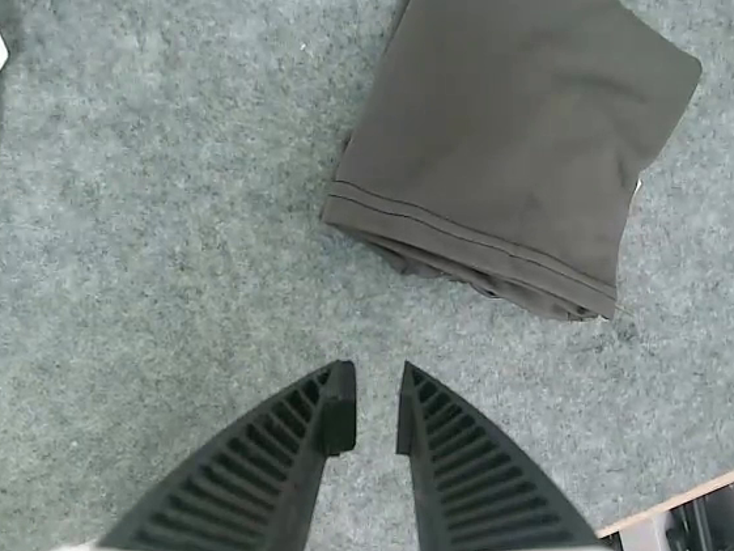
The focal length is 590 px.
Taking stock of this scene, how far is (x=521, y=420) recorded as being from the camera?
0.301 metres

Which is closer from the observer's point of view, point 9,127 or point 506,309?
point 9,127

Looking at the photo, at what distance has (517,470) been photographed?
0.316 feet

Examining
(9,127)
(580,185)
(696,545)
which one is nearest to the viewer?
(9,127)

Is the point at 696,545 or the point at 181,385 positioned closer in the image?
the point at 181,385

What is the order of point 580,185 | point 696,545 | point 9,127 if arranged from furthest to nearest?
1. point 696,545
2. point 580,185
3. point 9,127

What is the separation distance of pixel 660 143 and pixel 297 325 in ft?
0.668

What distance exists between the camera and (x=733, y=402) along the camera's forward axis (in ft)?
1.075

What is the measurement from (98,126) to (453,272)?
16.7cm

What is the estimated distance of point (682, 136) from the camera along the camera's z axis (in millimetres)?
319

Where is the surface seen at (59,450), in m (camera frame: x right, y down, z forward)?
(-0.130, 0.074, 0.256)

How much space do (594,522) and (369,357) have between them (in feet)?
0.506

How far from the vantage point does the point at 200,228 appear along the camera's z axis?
269 mm

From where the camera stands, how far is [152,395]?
264 millimetres

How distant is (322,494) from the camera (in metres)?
0.280

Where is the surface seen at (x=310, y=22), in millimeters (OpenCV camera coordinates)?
(-26, -117, 277)

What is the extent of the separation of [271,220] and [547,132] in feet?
0.461

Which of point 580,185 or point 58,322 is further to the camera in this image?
point 580,185

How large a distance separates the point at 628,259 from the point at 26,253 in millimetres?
290

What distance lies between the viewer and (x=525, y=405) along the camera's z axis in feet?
0.990

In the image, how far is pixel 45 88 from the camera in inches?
10.05

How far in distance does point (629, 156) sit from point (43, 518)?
317mm

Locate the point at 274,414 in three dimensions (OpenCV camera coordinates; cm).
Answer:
(-1.8, 2.7, 11.6)
